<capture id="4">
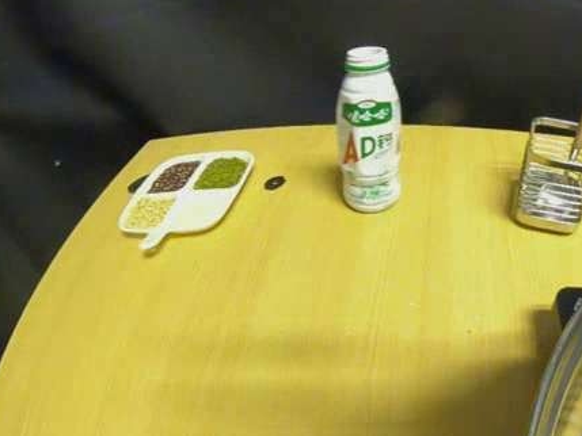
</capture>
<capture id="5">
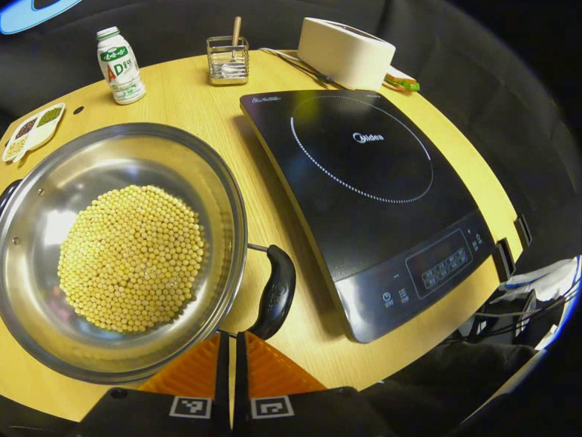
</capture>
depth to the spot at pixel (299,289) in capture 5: 22.7 cm
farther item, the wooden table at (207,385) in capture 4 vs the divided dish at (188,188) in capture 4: The divided dish
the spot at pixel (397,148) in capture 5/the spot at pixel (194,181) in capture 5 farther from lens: The spot at pixel (397,148) in capture 5
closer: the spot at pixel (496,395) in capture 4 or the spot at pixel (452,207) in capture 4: The spot at pixel (496,395) in capture 4
